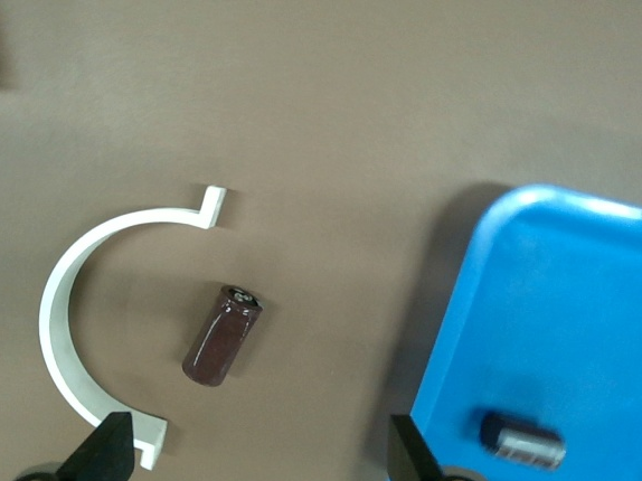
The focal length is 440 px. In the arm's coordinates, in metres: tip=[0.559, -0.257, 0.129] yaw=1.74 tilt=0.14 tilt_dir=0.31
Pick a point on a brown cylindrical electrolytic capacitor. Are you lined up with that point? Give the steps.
Brown cylindrical electrolytic capacitor: pixel (235, 312)
Where the gripper would land: (268, 320)
Offset right in the picture ≈ -0.019 m
Offset up in the picture ≈ 0.014 m
Picture right, in the arm's axes = (cos(yaw), sin(yaw)) = (cos(1.74), sin(1.74)) = (-0.168, 0.986)
Picture up, in the arm's axes = (-sin(yaw), cos(yaw)) = (-0.986, -0.168)
Move = offset right × picture right + offset up × picture up = -0.019 × (-0.168, 0.986) + 0.014 × (-0.986, -0.168) = (-0.011, -0.021) m
Goal = tip + move = (0.559, -0.257) + (-0.011, -0.021) = (0.548, -0.278) m
Distance to move = √((-0.011)² + (-0.021)²) = 0.024 m
Lined up (within 0.02 m)? 0.024 ≥ 0.02, so no
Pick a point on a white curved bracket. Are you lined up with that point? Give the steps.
White curved bracket: pixel (91, 402)
Where the gripper would land: (268, 320)
Offset right in the picture ≈ -0.121 m
Offset up in the picture ≈ -0.050 m
Picture right, in the arm's axes = (cos(yaw), sin(yaw)) = (cos(1.74), sin(1.74)) = (-0.168, 0.986)
Picture up, in the arm's axes = (-sin(yaw), cos(yaw)) = (-0.986, -0.168)
Move = offset right × picture right + offset up × picture up = -0.121 × (-0.168, 0.986) + (-0.050) × (-0.986, -0.168) = (0.070, -0.111) m
Goal = tip + move = (0.559, -0.257) + (0.070, -0.111) = (0.629, -0.368) m
Distance to move = √(0.070² + (-0.111)²) = 0.131 m
Lined up (within 0.02 m)? 0.131 ≥ 0.02, so no
